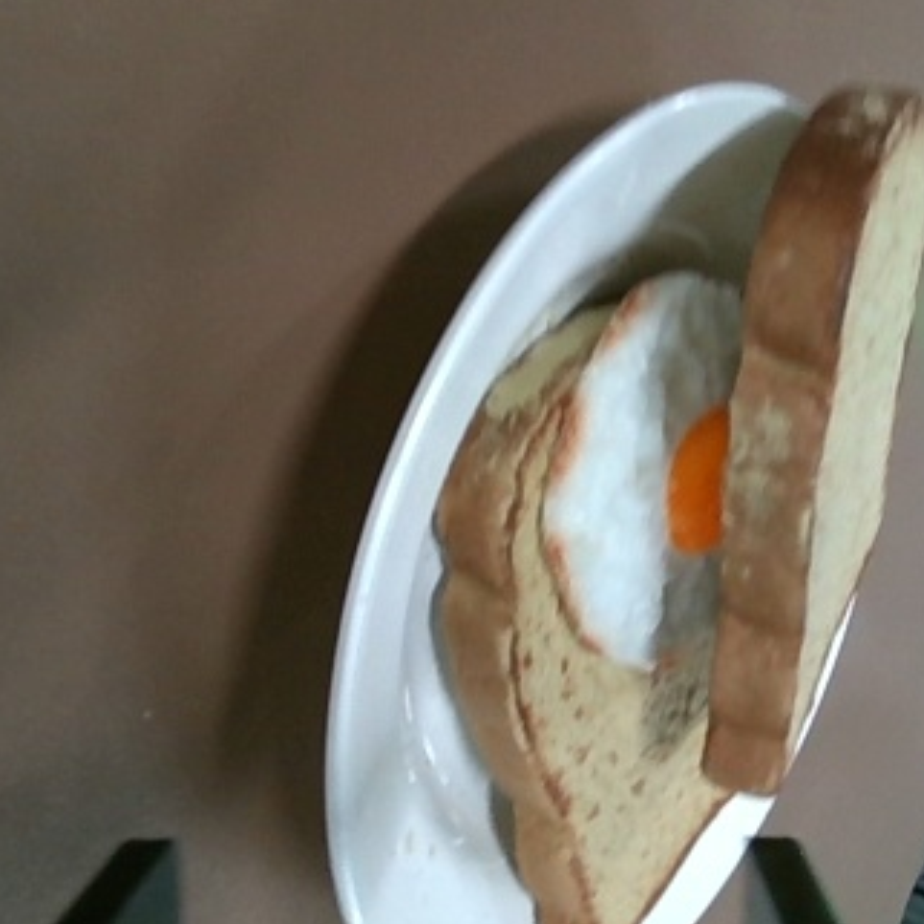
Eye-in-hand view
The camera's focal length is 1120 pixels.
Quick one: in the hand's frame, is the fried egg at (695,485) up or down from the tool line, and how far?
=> 0.048 metres up
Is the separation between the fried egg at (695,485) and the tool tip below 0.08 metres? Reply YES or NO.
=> NO
